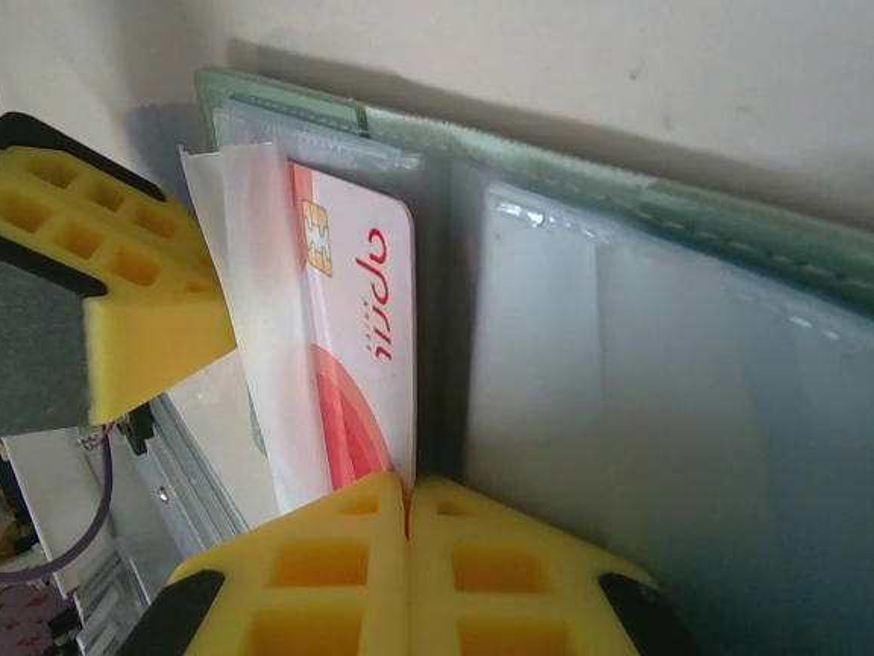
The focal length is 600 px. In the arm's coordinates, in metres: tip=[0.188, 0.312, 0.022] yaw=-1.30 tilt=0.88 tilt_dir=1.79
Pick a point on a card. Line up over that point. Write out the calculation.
Card: at (360, 322)
Where the gripper would land: (454, 478)
Gap right in the picture ≈ -0.012 m
Gap up in the picture ≈ 0.027 m
Picture right, in the arm's axes = (cos(yaw), sin(yaw)) = (cos(-1.30), sin(-1.30)) = (0.267, -0.964)
Picture up, in the arm's axes = (-sin(yaw), cos(yaw)) = (0.964, 0.267)
Move = gap right × picture right + gap up × picture up = -0.012 × (0.267, -0.964) + 0.027 × (0.964, 0.267) = (0.023, 0.019) m
Goal = tip + move = (0.188, 0.312) + (0.023, 0.019) = (0.211, 0.331) m
Distance to move = √(0.023² + 0.019²) = 0.030 m
Lined up to begin with (within 0.02 m)? 0.030 ≥ 0.02, so no
